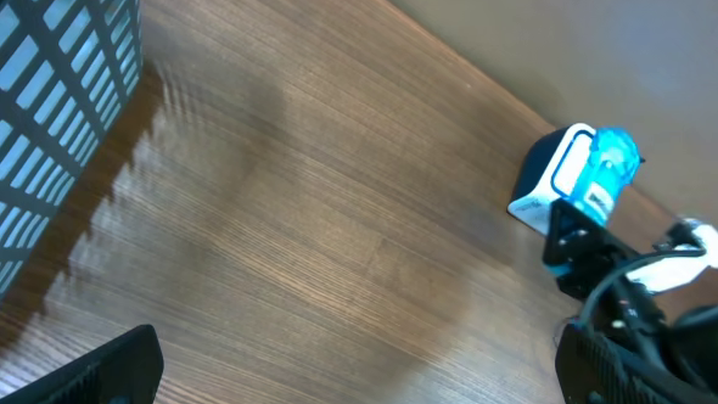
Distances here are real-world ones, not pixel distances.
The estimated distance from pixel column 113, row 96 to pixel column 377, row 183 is 10.8 inches.
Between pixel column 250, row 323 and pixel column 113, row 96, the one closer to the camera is pixel column 113, row 96.
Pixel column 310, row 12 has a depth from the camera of 18.9 inches.
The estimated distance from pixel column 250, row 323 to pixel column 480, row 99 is 16.1 inches.
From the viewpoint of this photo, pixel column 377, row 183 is 18.4 inches away.
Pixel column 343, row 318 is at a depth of 16.7 inches.
